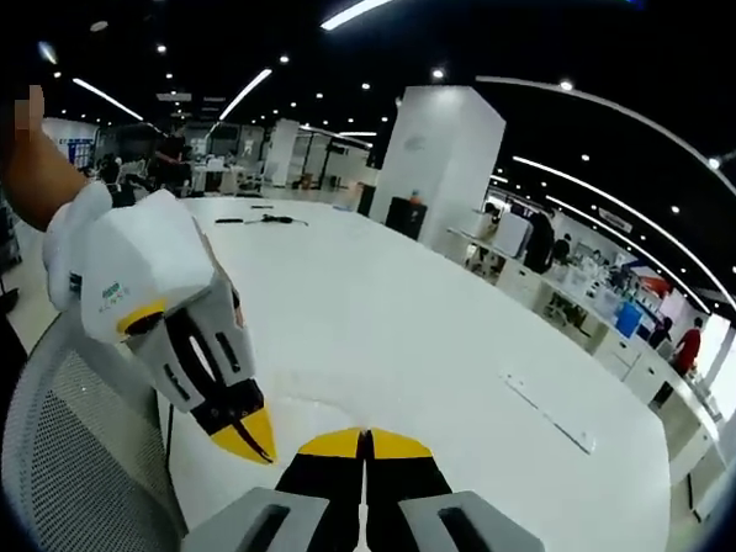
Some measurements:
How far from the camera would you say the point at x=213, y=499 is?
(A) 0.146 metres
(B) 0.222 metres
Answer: (A) 0.146 metres
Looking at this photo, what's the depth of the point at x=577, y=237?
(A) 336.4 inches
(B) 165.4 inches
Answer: (B) 165.4 inches
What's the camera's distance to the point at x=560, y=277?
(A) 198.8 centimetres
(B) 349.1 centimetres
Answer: (A) 198.8 centimetres
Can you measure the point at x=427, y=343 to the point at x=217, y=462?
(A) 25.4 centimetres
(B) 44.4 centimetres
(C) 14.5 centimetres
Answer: (B) 44.4 centimetres
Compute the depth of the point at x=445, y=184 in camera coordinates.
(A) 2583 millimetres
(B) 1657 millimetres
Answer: (A) 2583 millimetres
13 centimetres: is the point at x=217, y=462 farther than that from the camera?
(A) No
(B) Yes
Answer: (B) Yes
